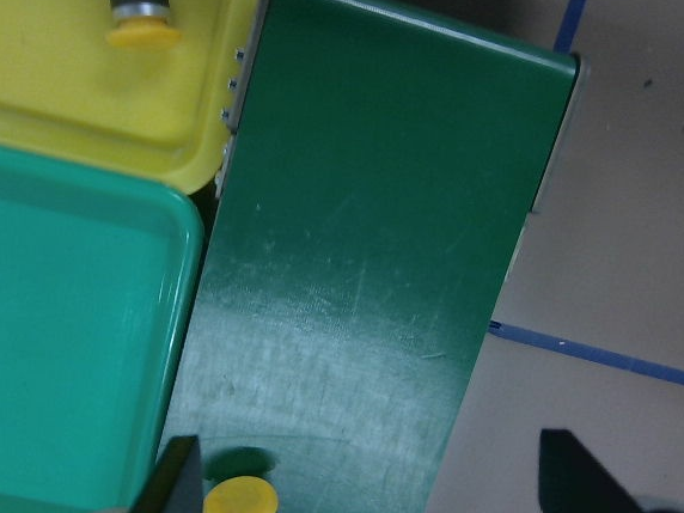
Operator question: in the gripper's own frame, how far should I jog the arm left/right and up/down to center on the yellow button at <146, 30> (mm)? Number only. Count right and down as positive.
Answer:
[-103, -156]
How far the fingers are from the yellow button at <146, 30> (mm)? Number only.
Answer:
231
